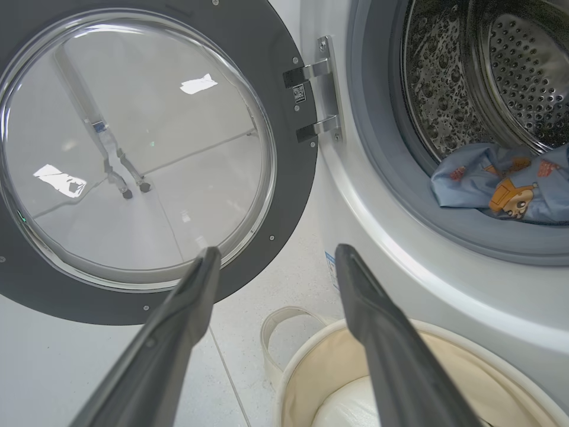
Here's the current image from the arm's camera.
the spot at (256,379) distance to camera (mm) ... 572
depth to the metal hinge at (318,88) (mm) ... 406
camera depth of the steel drum at (521,70) (mm) ... 485
